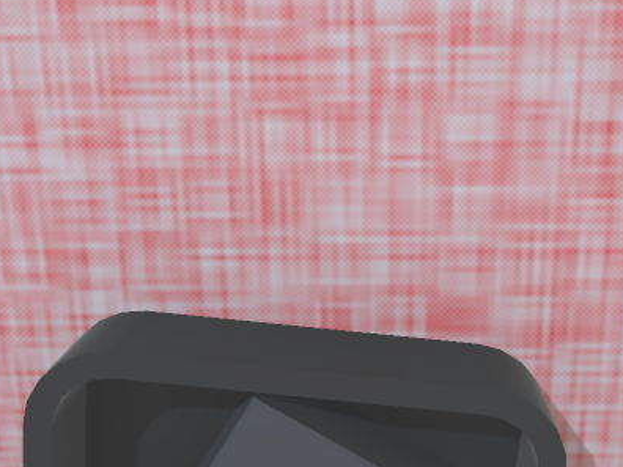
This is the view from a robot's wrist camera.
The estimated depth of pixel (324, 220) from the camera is 0.174 metres.
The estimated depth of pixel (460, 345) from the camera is 0.176 metres.
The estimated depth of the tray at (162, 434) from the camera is 0.186 metres.
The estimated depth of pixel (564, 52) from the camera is 0.162 metres.
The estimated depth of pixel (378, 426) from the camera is 0.178 metres.
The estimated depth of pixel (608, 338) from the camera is 0.175 metres.
